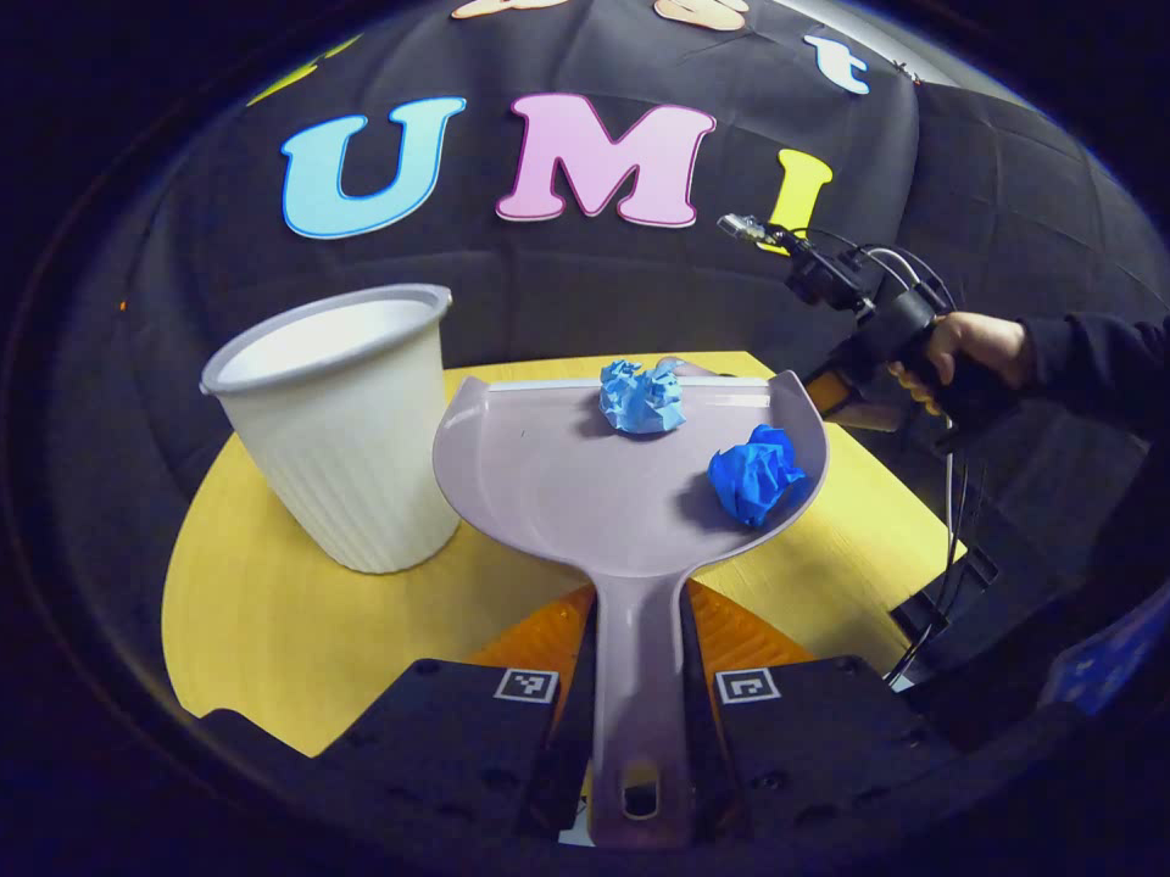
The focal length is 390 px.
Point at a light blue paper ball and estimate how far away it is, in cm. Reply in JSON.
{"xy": [640, 397], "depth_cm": 18.6}
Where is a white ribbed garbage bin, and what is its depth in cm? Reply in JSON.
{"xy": [345, 415], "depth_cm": 15.4}
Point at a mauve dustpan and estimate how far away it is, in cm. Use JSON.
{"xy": [589, 475], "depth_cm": 17.8}
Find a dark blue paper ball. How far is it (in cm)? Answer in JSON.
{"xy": [757, 473], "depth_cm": 15.4}
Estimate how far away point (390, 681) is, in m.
0.166
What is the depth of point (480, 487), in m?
0.169
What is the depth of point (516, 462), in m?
0.182
